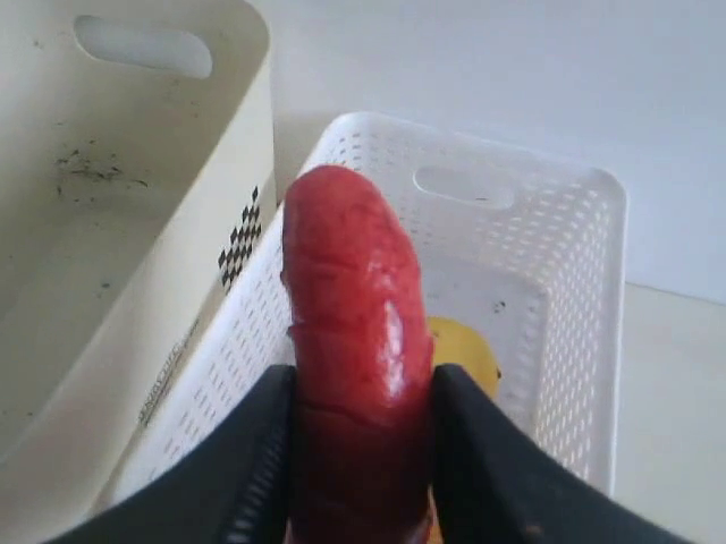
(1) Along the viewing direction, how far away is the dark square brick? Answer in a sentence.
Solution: I can't tell, because I don't see any dark square brick.
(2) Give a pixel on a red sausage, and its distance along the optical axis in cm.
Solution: x=354, y=305, 9.3 cm
